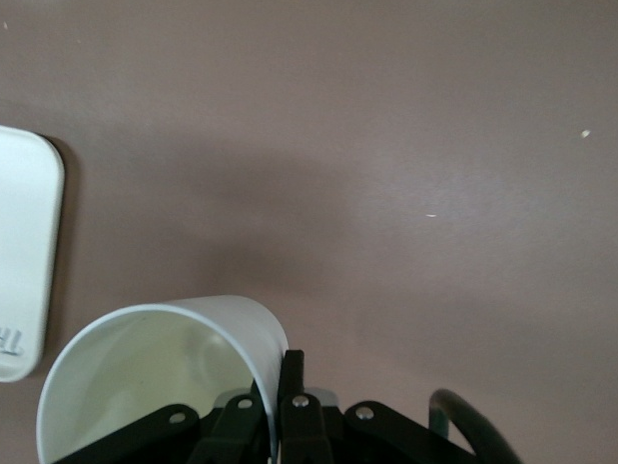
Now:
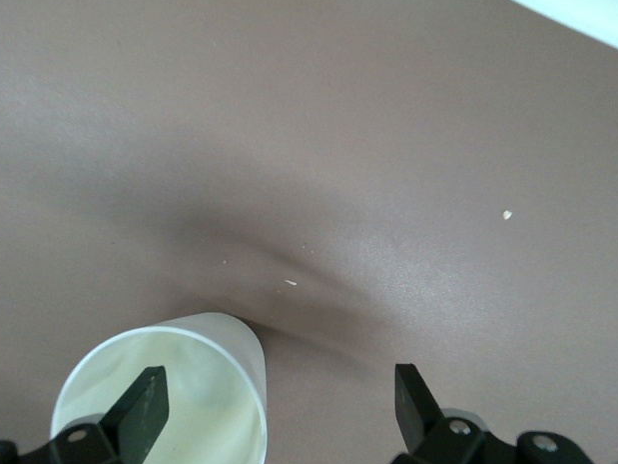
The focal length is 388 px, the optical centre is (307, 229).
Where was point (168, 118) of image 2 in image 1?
[321, 118]
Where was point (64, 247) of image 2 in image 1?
[269, 224]
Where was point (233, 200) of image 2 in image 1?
[380, 167]
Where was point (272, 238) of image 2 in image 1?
[413, 188]
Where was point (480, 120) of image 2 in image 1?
[556, 66]
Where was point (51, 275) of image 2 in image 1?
[264, 245]
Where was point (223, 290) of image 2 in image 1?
[386, 231]
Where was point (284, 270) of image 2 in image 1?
[426, 208]
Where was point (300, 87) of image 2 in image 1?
[413, 73]
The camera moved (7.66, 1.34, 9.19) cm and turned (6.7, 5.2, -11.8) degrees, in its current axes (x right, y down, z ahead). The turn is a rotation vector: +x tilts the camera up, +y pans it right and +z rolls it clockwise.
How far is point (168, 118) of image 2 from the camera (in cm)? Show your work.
Match in image 1: (321, 118)
Lens distortion: small
Without the rotation = (321, 118) rotated by (-6.7, -5.2, 11.8) degrees = (303, 167)
Shift in x = 303 − 168 = 135 px
Pixels from centre = 303 − 307 = -4 px
Depth = (focal length × move right − pixels from centre × move ahead) ÷ shift = (388 × 7.66 − (-4) × 9.19) ÷ 135 = (2972.08 − (-36.76)) ÷ 135 = 3008.84 ÷ 135 = 22.3 cm
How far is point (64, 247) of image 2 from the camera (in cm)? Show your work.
Match in image 1: (269, 224)
Lens distortion: small
Without the rotation = (269, 224) rotated by (-6.7, -5.2, 11.8) degrees = (230, 258)
Shift in x = 230 − 64 = 166 px
Pixels from centre = 230 − 307 = -77 px
Depth = (focal length × move right − pixels from centre × move ahead) ÷ shift = (388 × 7.66 − (-77) × 9.19) ÷ 166 = (2972.08 − (-707.63)) ÷ 166 = 3679.71 ÷ 166 = 22.2 cm
